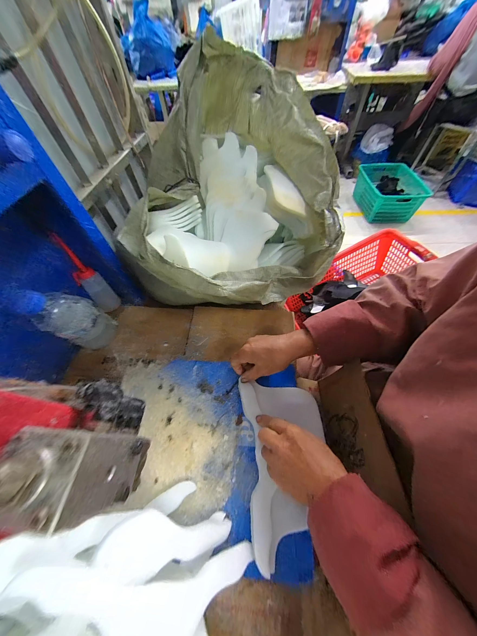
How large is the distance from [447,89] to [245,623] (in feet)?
9.27

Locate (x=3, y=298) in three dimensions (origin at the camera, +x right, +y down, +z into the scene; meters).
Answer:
(-0.379, -0.031, 0.336)

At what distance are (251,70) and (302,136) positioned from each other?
0.19 meters

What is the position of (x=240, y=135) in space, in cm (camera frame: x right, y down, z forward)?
(0.5, -52.2, 59.3)

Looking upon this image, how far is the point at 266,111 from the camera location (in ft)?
1.64

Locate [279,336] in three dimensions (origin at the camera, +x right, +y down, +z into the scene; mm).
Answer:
(72, 33, 370)

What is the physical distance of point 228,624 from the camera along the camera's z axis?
0.856ft

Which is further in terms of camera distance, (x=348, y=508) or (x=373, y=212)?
(x=373, y=212)

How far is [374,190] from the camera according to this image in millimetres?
1619

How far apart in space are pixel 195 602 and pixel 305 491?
164 mm

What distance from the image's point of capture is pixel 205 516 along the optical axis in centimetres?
31.0

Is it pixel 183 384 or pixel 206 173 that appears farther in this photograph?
pixel 206 173

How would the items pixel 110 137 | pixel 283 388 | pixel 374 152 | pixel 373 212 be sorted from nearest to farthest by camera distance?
pixel 283 388 → pixel 110 137 → pixel 373 212 → pixel 374 152

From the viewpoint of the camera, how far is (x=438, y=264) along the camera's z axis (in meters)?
0.31

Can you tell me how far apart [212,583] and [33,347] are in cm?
44.5

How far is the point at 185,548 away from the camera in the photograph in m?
0.25

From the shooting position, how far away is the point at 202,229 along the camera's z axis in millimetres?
584

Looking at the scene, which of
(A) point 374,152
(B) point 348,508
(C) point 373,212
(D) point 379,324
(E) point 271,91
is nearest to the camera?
(B) point 348,508

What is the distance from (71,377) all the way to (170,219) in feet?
1.42

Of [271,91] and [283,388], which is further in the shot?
[271,91]

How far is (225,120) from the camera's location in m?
0.56

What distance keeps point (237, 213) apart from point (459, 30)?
7.612 ft

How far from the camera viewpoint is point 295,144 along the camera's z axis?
521 millimetres
